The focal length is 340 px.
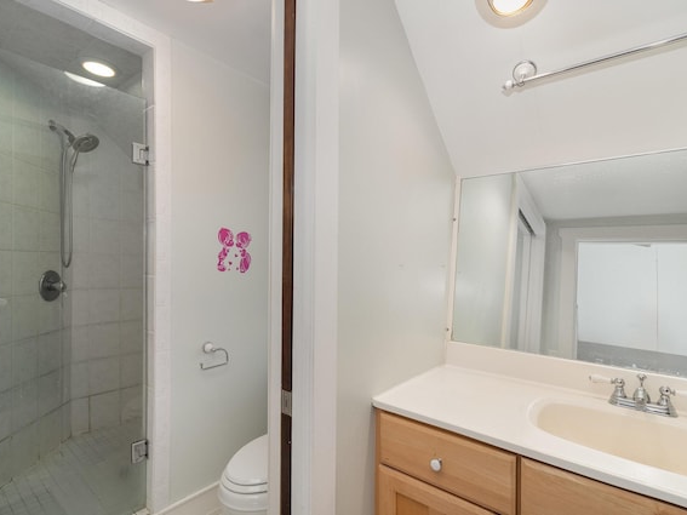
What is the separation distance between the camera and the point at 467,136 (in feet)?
4.94

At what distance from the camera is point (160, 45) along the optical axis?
1611 mm

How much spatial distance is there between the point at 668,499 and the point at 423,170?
1155 millimetres

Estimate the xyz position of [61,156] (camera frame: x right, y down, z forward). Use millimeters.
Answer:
(-1345, -478, 1584)

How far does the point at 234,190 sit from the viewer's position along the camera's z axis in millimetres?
1941

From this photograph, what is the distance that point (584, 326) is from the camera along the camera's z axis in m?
1.36

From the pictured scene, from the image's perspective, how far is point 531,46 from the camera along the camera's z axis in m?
1.22

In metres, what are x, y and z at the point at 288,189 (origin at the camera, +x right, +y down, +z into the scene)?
(-0.16, -0.19, 0.97)

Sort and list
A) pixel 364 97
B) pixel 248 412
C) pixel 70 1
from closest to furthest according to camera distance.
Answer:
pixel 364 97
pixel 70 1
pixel 248 412

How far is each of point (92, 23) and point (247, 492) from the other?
207 centimetres

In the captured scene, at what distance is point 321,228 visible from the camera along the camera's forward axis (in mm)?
958

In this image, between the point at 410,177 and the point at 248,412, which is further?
the point at 248,412

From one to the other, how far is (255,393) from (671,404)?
188cm

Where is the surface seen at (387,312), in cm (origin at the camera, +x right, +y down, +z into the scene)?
(15, 19, 123)

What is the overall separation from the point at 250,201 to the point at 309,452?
1.46 m

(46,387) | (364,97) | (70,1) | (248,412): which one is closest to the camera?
(364,97)

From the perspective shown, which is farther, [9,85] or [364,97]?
[9,85]

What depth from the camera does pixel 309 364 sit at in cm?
94

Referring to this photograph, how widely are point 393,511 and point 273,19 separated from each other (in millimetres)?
1579

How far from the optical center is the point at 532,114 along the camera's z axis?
1339mm

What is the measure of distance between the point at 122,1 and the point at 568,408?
237 cm

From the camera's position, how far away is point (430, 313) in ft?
4.93
